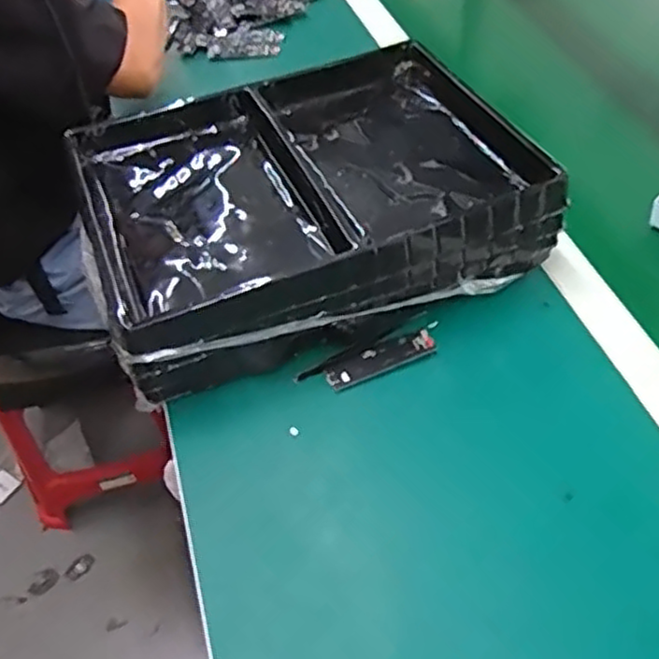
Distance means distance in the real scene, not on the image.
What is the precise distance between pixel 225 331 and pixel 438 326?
18.0 cm

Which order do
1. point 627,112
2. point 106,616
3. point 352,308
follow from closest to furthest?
1. point 352,308
2. point 106,616
3. point 627,112

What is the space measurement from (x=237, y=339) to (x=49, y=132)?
47.6 centimetres

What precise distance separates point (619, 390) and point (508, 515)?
13.8cm

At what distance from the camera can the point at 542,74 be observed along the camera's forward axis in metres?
1.739

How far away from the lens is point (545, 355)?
0.569 m

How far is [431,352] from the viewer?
0.578m

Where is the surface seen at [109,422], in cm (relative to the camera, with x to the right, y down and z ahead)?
(-42.4, 18.0, 136.4)

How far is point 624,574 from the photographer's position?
46.8 cm

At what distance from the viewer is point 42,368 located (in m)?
1.014

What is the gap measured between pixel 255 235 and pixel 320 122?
0.172 metres

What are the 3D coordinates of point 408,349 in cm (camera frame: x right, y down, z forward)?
(6.5, 1.6, 57.9)

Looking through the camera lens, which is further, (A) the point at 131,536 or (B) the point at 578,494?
(A) the point at 131,536

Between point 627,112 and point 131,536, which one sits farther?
point 627,112

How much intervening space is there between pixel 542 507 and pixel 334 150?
0.381 metres

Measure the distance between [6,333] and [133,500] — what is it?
1.353 ft

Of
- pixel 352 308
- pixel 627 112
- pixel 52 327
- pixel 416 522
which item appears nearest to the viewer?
pixel 416 522

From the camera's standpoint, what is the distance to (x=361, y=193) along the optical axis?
0.617m

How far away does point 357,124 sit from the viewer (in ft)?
2.348

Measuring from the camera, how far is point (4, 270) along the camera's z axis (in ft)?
3.030

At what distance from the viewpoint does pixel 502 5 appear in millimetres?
1683

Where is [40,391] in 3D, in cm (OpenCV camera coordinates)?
(-42.9, 9.2, 105.0)

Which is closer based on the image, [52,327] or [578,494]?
[578,494]
